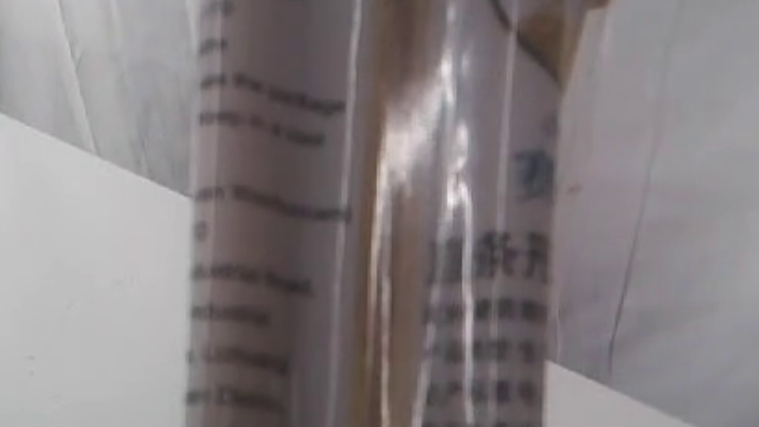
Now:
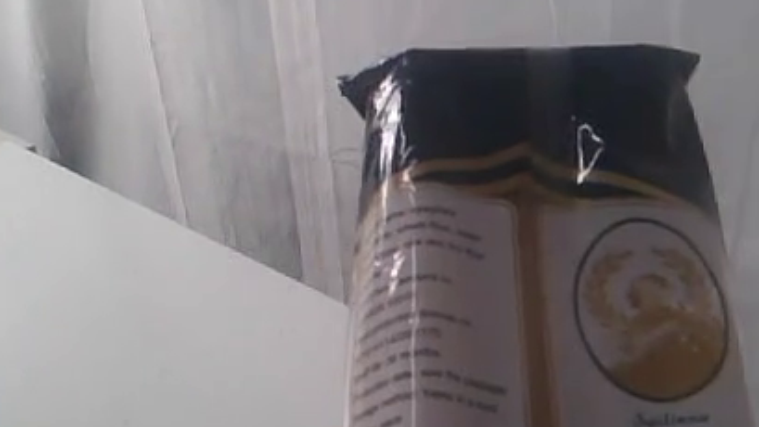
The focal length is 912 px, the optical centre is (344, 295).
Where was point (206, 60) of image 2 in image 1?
out of view
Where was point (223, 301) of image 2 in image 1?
[134, 232]
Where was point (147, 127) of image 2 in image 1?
[50, 52]
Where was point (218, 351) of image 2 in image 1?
[128, 283]
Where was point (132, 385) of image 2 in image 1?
[38, 320]
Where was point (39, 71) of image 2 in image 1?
out of view
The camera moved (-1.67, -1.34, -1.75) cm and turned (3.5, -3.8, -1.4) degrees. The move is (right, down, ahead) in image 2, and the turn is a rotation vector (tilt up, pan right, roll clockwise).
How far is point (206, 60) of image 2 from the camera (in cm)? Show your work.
Match in image 1: out of view, so can't triangulate
Depth by eye ≈ 82.1 cm
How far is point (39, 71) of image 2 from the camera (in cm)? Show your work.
Match in image 1: out of view, so can't triangulate
Depth by eye ≈ 105.2 cm
